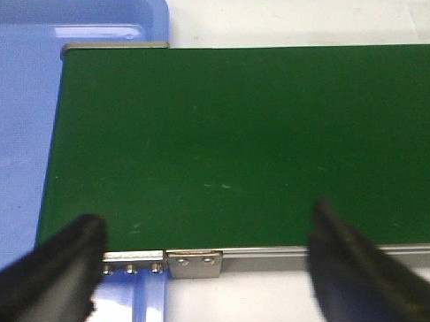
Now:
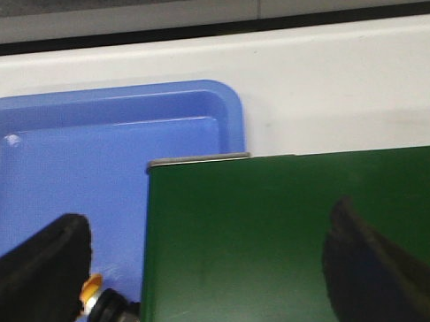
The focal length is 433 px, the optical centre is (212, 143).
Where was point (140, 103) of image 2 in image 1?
[63, 3]
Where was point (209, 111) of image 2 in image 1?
[136, 19]
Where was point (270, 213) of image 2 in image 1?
[183, 98]
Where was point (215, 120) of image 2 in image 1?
[142, 28]
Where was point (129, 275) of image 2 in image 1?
[40, 168]
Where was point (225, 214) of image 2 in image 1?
[138, 97]
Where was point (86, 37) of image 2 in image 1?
out of view
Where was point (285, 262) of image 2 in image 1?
[193, 141]
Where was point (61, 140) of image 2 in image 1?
out of view
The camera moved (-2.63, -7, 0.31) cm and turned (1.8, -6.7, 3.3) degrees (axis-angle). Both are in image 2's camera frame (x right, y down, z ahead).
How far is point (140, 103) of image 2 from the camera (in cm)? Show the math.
Match in image 1: (63, 3)
Lens distortion: small
Corrected for the turn = (63, 3) rotated by (-1.8, 6.7, -3.3) degrees = (112, 29)
Parallax in y = 29 - 103 = -74 px
Pixels from centre = 29 - 143 = -114 px
Depth = (focal length * move down - pixels from centre * move ahead) / parallax = (433 * (-7) - (-114) * 0.31) / (-74) = (-3031 - (-35.34)) / (-74) = -2995.66 / (-74) = 40.5 cm
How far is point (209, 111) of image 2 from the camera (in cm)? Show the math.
Match in image 1: (136, 19)
Lens distortion: small
Corrected for the turn = (136, 19) rotated by (-1.8, 6.7, -3.3) degrees = (181, 38)
Parallax in y = 38 - 111 = -73 px
Pixels from centre = 38 - 143 = -105 px
Depth = (focal length * move down - pixels from centre * move ahead) / parallax = (433 * (-7) - (-105) * 0.31) / (-73) = (-3031 - (-32.55)) / (-73) = -2998.45 / (-73) = 41.1 cm
